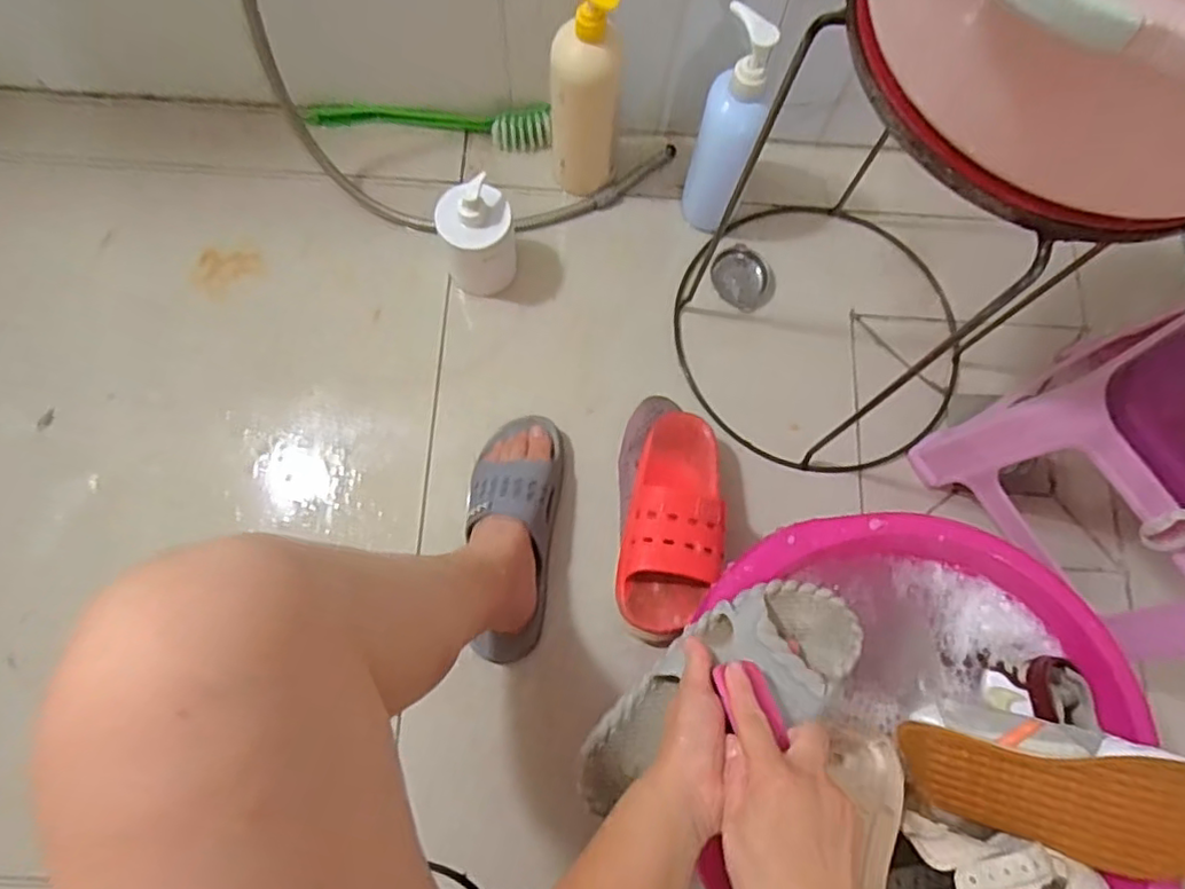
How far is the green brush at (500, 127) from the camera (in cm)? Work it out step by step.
Edges: (309, 124), (551, 125)
Actual span across the line of sight ≈ 30.9 cm
Span in pixels = √((551 − 309)² + (125 − 124)²) = 242 px
Focal length ≈ 690 px
Distance from the camera = focal length × actual span ÷ span in pixels = 690 × 30.9 ÷ 242 = 88.1 cm
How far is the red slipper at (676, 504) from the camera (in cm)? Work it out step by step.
Edges: (668, 399), (659, 642)
Actual span across the line of sight ≈ 24.2 cm
Span in pixels = √((668 − 659)² + (642 − 399)²) = 243 px
Distance from the camera = focal length × actual span ÷ span in pixels = 690 × 24.2 ÷ 243 = 68.7 cm
